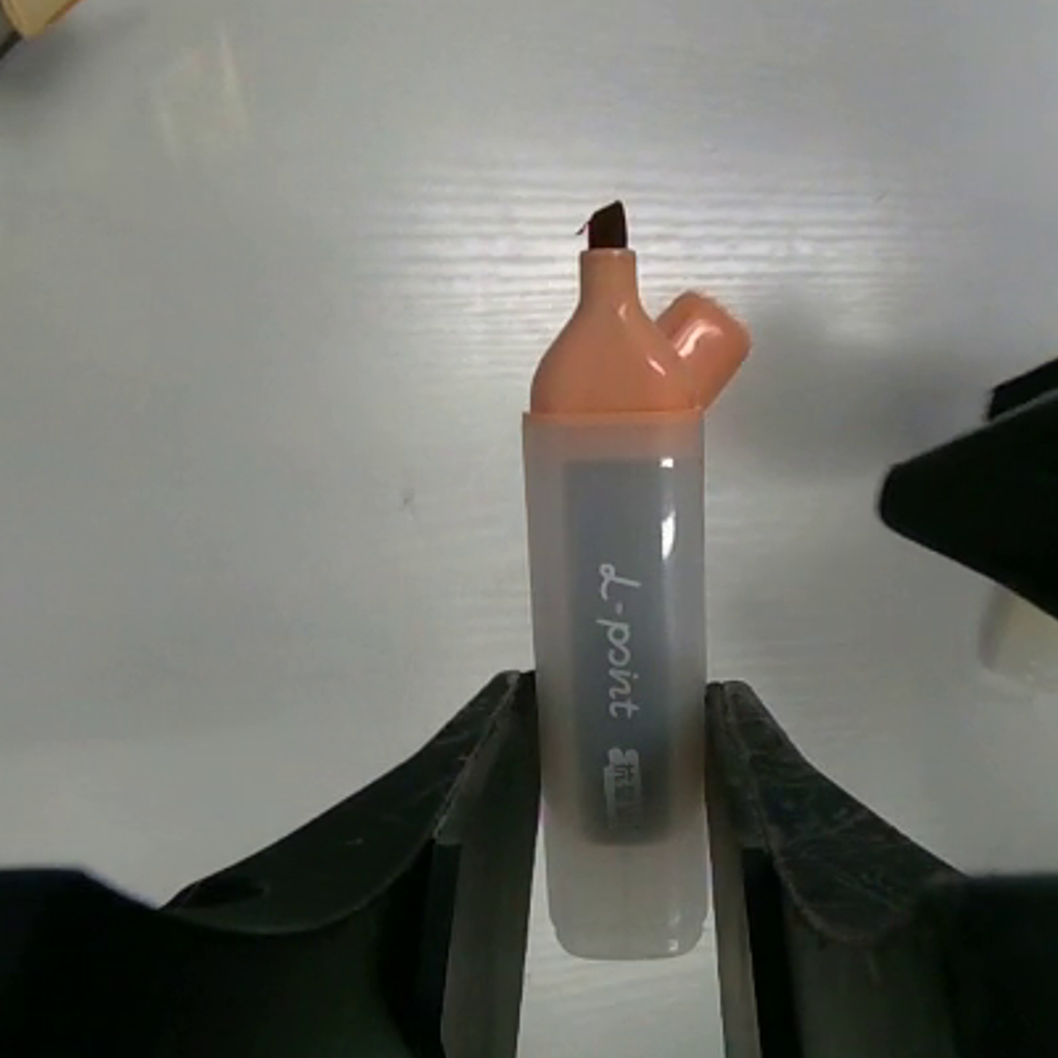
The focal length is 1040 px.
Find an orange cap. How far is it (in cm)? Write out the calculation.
Pixel: (713, 341)
Edges: (665, 310), (732, 377)
Apparent size = √((732 - 665)² + (377 - 310)²) = 95 px
Real size ≈ 2.4 cm
Distance from the camera = focal length × real size / apparent size = 1040 × 2.4 / 95 = 26.3 cm
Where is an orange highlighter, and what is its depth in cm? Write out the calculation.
Pixel: (623, 386)
Edges: (592, 957), (641, 307)
Apparent size = √((641 - 592)² + (957 - 307)²) = 652 px
Real size ≈ 9.0 cm
Distance from the camera = focal length × real size / apparent size = 1040 × 9.0 / 652 = 14.4 cm
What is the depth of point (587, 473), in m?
0.133
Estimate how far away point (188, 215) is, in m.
0.238
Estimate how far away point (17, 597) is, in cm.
22.5
